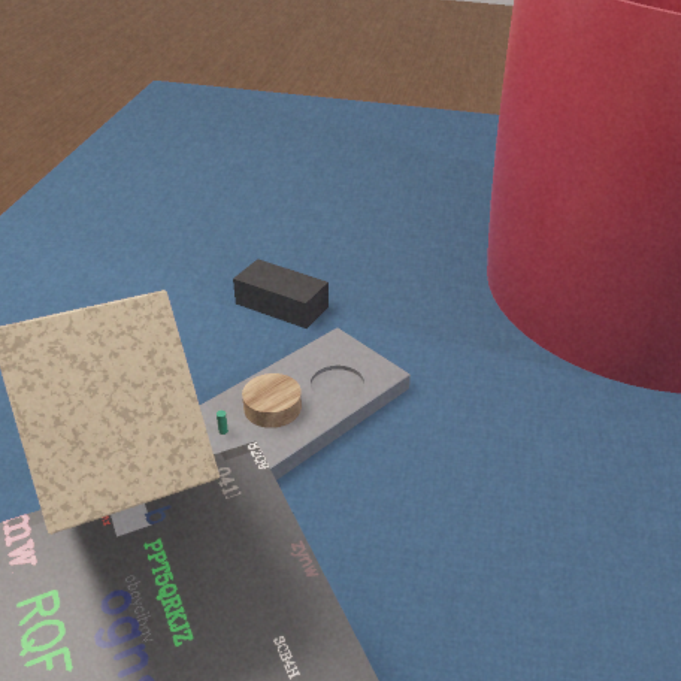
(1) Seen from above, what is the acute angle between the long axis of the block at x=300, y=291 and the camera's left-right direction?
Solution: about 30°
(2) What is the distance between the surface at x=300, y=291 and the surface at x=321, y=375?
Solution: about 68 mm
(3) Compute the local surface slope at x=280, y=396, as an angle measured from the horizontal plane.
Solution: about 0°
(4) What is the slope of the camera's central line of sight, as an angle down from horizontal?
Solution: about 38°
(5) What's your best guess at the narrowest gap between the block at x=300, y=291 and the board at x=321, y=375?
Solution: about 22 mm
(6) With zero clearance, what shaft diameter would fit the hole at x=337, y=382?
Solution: about 30 mm
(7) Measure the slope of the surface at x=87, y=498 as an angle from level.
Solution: about 48°
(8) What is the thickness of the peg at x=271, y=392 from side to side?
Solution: about 30 mm
